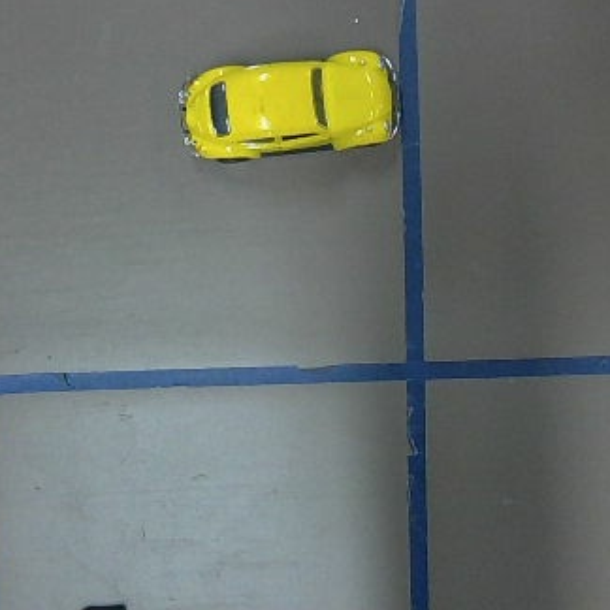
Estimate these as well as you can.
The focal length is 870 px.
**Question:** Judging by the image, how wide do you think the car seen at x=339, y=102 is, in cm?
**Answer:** To grasp the car seen at x=339, y=102, the gripper must open about 4.4cm.

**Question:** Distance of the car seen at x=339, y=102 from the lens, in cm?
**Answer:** The distance between the lens and the car seen at x=339, y=102 is 43.1cm.

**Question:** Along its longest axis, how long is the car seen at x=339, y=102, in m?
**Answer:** The real-world length of the car seen at x=339, y=102 comes to approximately 0.111m.

